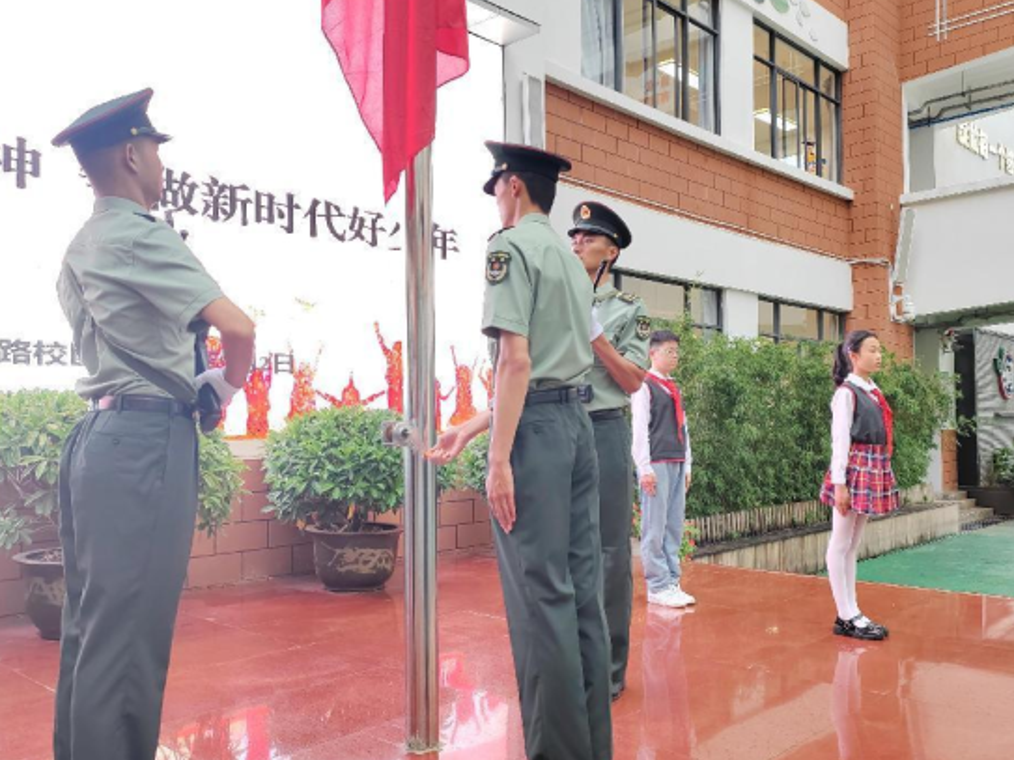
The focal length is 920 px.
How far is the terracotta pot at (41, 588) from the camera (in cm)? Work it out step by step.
Endpoints: (36, 548), (49, 640)
Real size ≈ 40.4 cm
Size in pixels = √((49 - 36)² + (640 - 548)²) = 93 px
Distance from the camera = focal length · real size / size in pixels = 920 · 40.4 / 93 = 399.7 cm
